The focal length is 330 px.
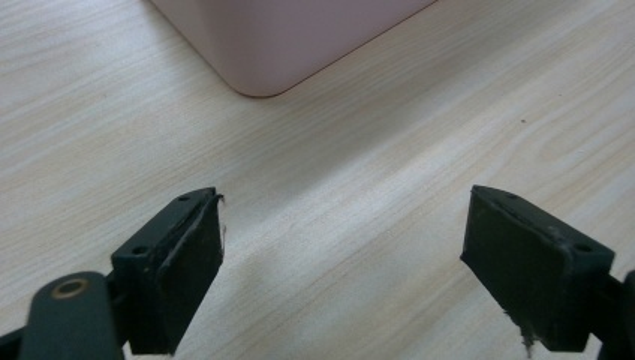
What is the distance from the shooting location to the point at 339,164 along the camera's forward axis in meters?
0.141

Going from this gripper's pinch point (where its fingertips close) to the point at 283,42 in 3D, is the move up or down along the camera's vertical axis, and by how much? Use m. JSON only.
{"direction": "up", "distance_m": 0.064}

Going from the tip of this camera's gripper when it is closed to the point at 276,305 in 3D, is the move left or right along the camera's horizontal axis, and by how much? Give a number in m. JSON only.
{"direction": "left", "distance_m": 0.025}

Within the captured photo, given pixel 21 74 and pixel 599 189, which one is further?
pixel 21 74

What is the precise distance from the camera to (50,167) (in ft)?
0.453

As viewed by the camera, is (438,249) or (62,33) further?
(62,33)

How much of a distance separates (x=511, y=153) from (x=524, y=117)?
0.021 meters

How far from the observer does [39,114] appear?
15.1cm

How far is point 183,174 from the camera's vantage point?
138mm

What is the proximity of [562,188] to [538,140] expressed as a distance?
2.3 cm

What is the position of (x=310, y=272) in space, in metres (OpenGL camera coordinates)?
(-0.002, -0.034, -0.120)

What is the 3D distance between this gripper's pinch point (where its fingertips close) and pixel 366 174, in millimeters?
30

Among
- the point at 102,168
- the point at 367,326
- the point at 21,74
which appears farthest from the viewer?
the point at 21,74

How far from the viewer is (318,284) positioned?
11.8 centimetres

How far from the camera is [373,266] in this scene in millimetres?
122

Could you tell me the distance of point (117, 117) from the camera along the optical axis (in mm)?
151

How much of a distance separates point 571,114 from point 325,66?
4.61 inches

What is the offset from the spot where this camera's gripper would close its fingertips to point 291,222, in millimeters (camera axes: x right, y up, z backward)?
(-20, -11, -17)

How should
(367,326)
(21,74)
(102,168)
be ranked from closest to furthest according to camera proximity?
(367,326) < (102,168) < (21,74)

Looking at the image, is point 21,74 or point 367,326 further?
point 21,74

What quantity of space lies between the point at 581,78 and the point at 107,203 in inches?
8.90

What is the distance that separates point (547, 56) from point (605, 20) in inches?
2.07

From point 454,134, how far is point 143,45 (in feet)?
0.546

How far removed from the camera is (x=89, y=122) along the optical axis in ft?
0.491

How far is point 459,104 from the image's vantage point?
0.153 metres

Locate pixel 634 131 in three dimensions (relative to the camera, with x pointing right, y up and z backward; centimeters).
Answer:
(14.2, 2.2, -14.4)

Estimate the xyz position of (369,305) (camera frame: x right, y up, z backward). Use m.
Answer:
(0.019, -0.045, -0.115)
